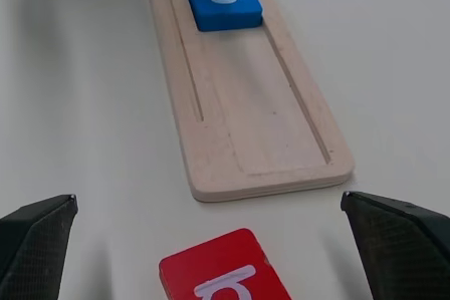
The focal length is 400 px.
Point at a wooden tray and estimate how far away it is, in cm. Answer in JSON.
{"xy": [258, 128], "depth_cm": 15.0}
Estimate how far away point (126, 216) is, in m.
0.13
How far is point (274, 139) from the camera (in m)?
0.15
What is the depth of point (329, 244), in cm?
12.5
